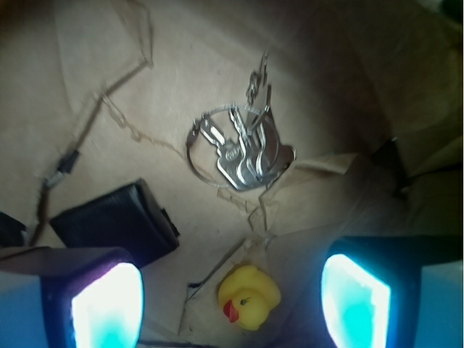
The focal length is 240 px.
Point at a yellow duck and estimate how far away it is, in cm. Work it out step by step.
Location: (249, 293)
Opposite edges: (229, 319), (265, 274)
Size in the image = sqrt((265 - 229)**2 + (319 - 274)**2) = 58 px
True size ~ 3.1 cm
Depth = focal length * true size / size in the image = 240 * 3.1 / 58 = 12.8 cm
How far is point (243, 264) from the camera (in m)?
0.142
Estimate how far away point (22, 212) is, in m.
0.125
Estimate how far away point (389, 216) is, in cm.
14.2
